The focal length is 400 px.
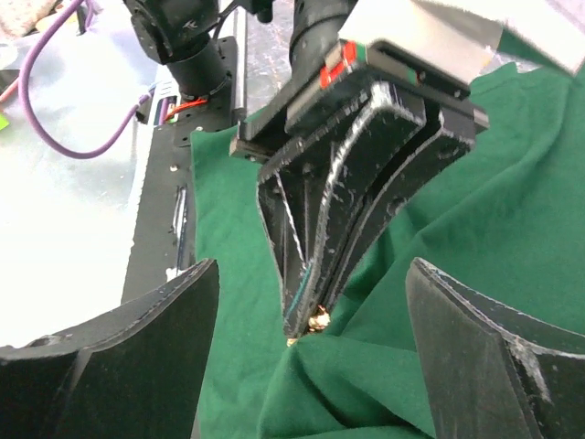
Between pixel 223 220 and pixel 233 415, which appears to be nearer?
pixel 233 415

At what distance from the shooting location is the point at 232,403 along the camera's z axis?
29.3 centimetres

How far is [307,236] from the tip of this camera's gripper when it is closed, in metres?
0.04

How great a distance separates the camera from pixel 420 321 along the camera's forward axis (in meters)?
0.12

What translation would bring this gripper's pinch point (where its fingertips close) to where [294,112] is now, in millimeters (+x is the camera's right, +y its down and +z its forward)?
(-6, -61, 13)

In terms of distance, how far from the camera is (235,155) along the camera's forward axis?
0.20 m

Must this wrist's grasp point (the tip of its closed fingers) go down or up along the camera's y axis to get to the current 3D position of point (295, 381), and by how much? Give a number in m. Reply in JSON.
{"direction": "down", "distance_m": 0.054}

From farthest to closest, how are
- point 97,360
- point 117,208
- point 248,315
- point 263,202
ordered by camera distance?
1. point 117,208
2. point 248,315
3. point 263,202
4. point 97,360

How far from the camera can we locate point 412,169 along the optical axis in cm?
15.6

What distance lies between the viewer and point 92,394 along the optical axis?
6.6 cm

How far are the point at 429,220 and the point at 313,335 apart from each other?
0.19 meters

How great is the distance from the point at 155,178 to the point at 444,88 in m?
0.37

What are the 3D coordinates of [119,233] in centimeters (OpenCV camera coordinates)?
(-17.8, 1.5, 41.8)

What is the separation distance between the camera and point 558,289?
274 mm

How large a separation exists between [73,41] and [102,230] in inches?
17.36

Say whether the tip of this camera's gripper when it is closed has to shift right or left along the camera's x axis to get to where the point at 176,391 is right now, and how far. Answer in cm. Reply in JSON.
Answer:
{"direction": "left", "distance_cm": 3.7}

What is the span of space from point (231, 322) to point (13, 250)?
0.28 m

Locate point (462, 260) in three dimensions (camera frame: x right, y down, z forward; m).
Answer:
(0.136, 0.032, 0.305)

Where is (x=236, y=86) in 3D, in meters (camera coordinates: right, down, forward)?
(-0.069, -0.166, 0.498)

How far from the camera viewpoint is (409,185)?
0.535ft

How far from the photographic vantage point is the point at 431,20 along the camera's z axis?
125mm

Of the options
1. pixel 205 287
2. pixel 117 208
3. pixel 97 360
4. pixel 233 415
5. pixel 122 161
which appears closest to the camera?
pixel 97 360

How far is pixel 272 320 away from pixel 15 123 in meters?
0.52

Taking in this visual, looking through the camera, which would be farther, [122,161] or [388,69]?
[122,161]

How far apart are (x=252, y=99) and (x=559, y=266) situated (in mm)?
370

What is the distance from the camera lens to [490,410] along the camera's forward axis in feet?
0.25

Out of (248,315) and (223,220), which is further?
(223,220)
